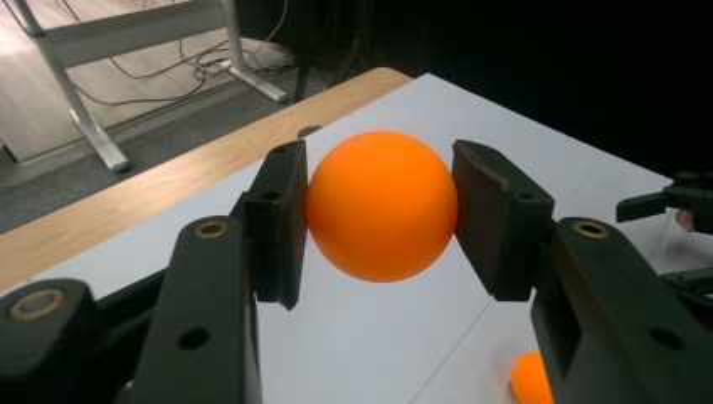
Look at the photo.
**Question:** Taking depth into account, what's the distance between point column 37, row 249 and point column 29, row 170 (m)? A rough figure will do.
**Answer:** 1.42

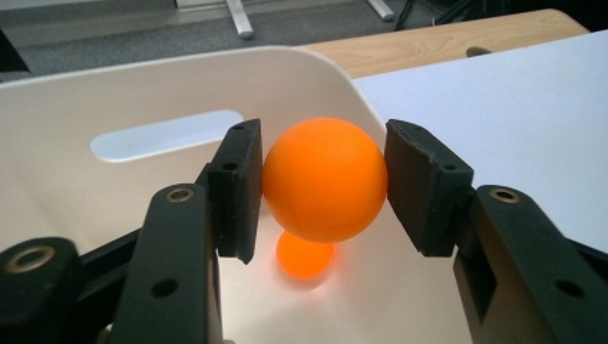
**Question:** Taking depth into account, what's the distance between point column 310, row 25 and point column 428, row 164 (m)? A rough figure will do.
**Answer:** 1.73

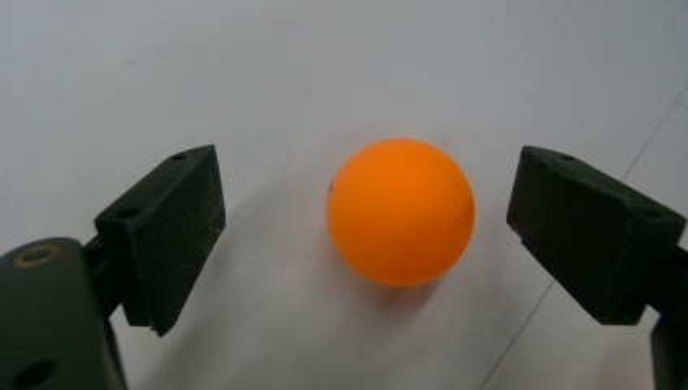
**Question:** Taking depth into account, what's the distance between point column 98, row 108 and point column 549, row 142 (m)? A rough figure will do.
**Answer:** 0.16

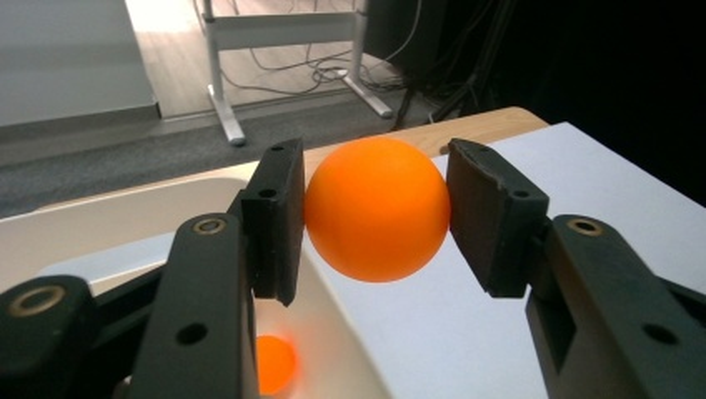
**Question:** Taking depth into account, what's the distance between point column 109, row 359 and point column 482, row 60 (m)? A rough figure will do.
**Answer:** 1.74

